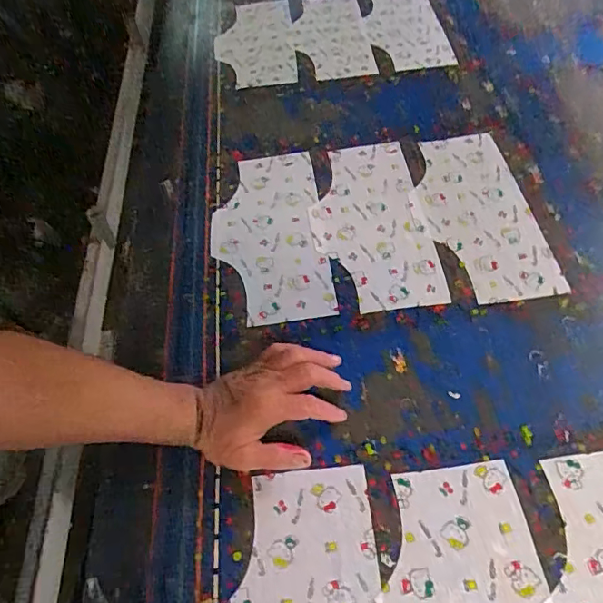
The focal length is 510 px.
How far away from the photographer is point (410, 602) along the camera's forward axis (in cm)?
44.5

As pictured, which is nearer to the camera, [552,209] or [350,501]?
[350,501]

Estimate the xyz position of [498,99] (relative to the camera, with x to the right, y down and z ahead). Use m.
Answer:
(0.333, -0.343, 0.867)

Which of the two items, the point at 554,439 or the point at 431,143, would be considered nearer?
the point at 554,439

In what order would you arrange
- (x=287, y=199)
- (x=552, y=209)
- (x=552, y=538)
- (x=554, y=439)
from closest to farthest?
1. (x=552, y=538)
2. (x=554, y=439)
3. (x=552, y=209)
4. (x=287, y=199)

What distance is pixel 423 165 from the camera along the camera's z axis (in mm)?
786

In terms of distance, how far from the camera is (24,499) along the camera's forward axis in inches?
19.55

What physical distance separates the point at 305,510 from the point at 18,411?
27.2 centimetres

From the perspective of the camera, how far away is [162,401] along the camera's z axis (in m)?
0.489

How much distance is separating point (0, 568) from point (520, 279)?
635 millimetres

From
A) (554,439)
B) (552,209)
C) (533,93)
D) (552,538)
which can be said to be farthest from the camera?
(533,93)

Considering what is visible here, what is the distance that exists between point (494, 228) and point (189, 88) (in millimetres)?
688

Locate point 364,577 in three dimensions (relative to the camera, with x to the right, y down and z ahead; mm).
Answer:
(57, 247, 459)

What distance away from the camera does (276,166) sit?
822mm

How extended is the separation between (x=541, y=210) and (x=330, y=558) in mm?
528

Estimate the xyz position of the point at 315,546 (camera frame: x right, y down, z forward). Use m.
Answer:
(0.013, 0.228, 0.477)

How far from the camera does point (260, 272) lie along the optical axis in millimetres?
682

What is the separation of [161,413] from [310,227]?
34.8 cm

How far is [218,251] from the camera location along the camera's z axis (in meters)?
0.717

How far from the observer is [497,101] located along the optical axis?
0.862 m

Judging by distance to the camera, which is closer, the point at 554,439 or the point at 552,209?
the point at 554,439

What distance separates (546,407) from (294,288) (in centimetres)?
32.2

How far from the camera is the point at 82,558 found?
49.0 centimetres
